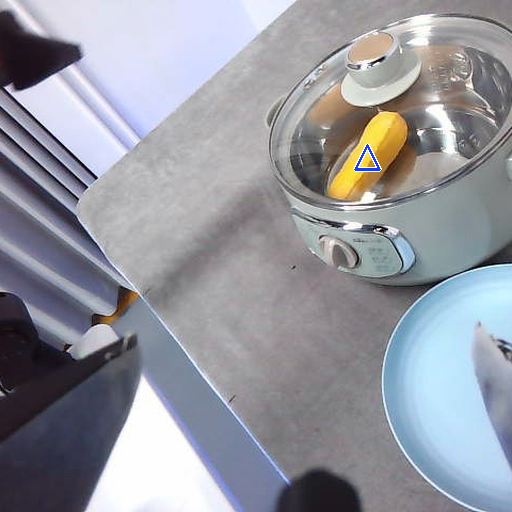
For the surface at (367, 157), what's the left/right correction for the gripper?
0.057 m to the right
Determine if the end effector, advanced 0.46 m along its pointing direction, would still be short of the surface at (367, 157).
No
